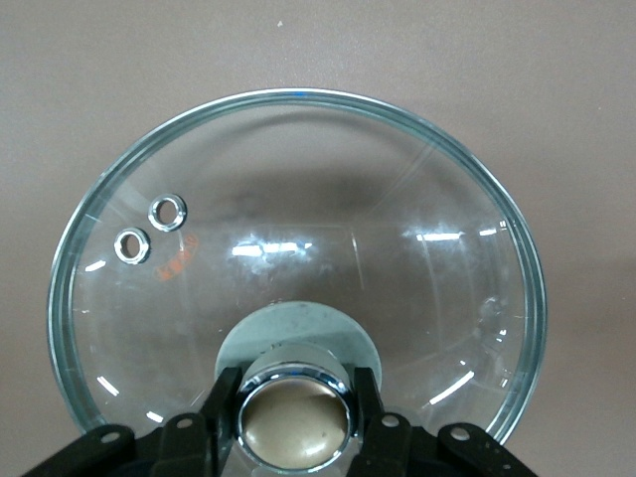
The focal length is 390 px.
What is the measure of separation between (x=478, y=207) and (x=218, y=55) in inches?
6.74

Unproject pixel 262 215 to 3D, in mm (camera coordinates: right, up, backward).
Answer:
(-35, 17, -232)

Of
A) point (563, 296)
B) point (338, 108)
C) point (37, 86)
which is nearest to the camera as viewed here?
point (338, 108)

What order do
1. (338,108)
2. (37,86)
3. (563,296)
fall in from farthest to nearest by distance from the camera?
(563,296), (37,86), (338,108)

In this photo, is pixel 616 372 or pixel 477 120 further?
pixel 616 372

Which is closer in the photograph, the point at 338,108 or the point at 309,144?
the point at 338,108

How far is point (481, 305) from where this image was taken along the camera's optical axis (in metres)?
0.24

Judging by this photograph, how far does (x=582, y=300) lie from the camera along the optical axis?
0.808 feet

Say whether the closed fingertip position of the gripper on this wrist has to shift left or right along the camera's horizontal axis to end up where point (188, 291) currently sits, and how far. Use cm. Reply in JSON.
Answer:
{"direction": "left", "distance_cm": 7.1}

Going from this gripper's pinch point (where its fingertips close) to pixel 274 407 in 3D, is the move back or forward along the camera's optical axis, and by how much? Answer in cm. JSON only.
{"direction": "back", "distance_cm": 2.8}

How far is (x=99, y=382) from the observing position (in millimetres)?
224

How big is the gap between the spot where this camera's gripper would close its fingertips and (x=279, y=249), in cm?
9.4

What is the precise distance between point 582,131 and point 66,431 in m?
0.40

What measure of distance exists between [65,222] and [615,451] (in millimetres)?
410

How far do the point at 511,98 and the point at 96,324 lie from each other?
271mm

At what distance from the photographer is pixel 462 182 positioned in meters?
0.22

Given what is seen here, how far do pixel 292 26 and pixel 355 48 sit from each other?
1.40 inches

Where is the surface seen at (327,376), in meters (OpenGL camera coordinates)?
(0.002, -0.048, -0.137)

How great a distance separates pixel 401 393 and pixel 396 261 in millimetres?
84

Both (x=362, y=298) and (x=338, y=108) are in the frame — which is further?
(x=362, y=298)

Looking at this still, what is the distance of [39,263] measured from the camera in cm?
24.6

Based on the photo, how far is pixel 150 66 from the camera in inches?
8.36

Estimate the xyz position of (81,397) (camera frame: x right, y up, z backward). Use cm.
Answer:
(-11.9, -7.7, -19.0)

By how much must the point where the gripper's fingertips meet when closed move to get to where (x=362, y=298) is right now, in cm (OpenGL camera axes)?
(3.6, 2.7, -7.8)

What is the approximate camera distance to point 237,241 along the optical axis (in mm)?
234

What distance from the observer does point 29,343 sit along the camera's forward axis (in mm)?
262

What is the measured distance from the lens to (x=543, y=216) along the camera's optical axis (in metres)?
0.23
